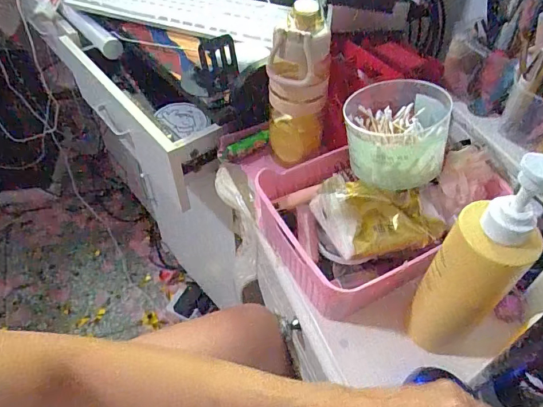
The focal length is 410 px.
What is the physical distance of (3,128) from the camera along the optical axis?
124.3cm

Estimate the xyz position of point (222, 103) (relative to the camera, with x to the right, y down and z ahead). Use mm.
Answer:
(-72, -149, 613)

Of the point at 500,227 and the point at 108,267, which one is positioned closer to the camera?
the point at 500,227

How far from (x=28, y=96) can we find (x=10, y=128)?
0.161 meters

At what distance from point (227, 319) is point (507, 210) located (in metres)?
0.407

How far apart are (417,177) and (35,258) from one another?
4.338 ft

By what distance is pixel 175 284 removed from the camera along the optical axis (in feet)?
4.276

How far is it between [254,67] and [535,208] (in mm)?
404

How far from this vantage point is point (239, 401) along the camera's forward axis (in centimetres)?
31.2

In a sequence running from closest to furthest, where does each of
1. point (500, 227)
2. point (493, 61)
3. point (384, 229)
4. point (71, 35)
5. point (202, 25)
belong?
point (500, 227)
point (384, 229)
point (493, 61)
point (202, 25)
point (71, 35)

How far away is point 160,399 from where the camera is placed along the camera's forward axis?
0.303 metres

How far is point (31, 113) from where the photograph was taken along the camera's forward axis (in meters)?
1.210

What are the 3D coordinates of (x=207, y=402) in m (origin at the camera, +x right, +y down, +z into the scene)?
(-0.047, 0.146, 0.309)

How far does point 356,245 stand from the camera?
417 millimetres

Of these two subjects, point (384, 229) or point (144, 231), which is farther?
point (144, 231)

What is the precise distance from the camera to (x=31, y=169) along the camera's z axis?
1.433 metres

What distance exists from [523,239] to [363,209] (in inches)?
6.59

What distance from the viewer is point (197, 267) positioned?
1.580 metres

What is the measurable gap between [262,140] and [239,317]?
25.8 centimetres

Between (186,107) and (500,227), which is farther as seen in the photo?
(186,107)

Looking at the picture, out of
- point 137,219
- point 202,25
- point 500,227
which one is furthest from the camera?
point 137,219

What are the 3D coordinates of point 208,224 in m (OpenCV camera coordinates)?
(-0.229, 0.076, 1.515)

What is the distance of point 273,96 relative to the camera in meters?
0.525
